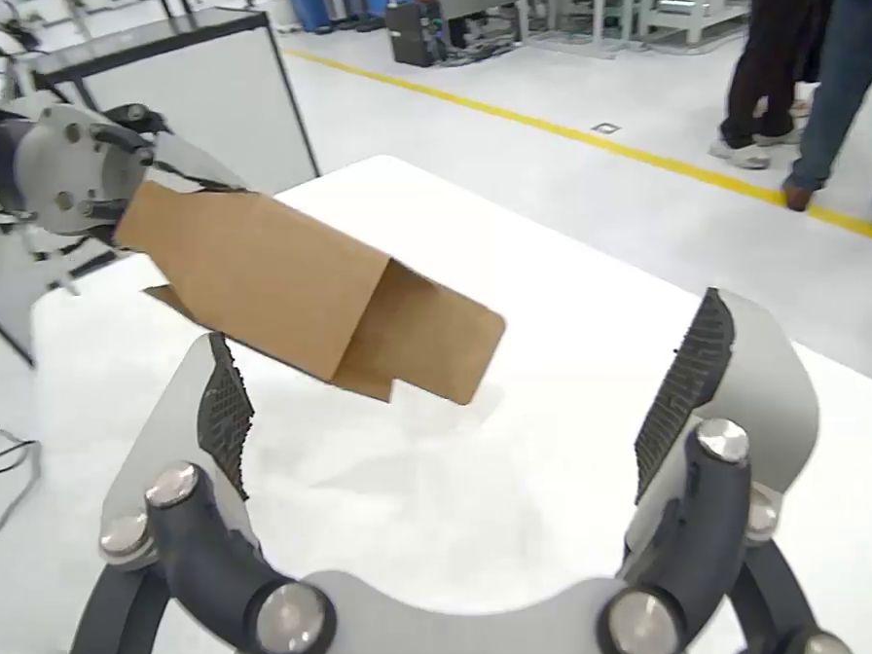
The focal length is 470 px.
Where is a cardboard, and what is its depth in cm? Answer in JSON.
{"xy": [250, 268], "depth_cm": 26.2}
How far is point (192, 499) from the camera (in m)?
0.072
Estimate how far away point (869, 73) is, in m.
1.304
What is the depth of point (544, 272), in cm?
55.8
